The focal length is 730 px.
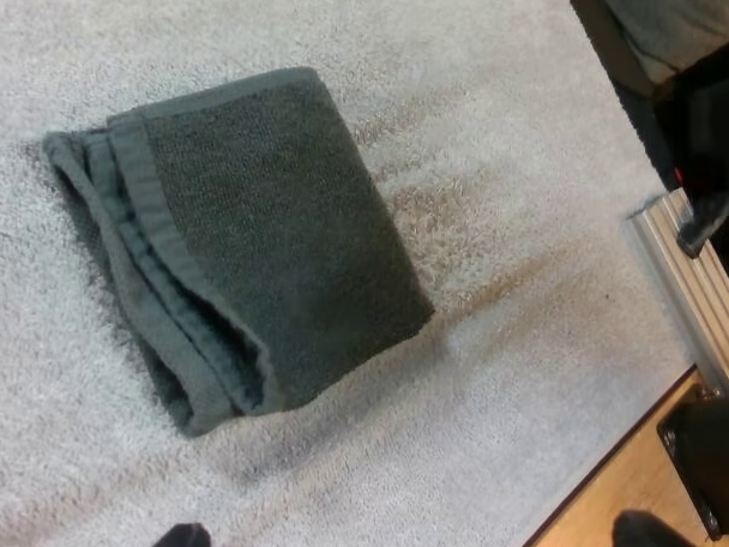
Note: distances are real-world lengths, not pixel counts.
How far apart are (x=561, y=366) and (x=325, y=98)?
21.9 cm

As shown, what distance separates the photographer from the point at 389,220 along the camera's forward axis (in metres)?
0.378

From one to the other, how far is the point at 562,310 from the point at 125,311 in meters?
0.284

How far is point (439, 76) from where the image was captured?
47.1 cm

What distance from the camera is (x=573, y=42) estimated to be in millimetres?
587

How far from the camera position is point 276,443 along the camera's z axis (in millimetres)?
323

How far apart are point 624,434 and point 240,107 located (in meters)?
0.314

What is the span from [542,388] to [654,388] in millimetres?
115

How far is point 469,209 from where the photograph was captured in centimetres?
44.8

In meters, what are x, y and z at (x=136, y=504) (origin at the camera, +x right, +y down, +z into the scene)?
(-0.087, 0.088, 0.281)

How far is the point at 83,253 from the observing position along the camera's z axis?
0.301 meters

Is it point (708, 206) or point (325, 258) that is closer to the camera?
point (325, 258)

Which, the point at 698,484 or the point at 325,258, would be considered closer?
the point at 325,258

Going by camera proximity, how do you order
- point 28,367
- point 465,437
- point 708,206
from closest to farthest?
point 28,367
point 465,437
point 708,206

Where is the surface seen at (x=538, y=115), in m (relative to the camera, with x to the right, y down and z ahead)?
(0.125, -0.113, 0.525)

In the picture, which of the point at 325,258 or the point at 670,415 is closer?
the point at 325,258

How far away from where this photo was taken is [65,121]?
1.031ft

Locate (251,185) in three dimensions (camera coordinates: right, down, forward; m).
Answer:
(-0.051, -0.040, 0.334)

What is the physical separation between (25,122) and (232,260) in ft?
0.324

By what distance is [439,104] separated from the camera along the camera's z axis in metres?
0.462

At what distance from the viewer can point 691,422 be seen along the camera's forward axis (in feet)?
1.599

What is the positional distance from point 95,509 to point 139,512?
1.7 centimetres

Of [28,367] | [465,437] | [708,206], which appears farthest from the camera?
[708,206]
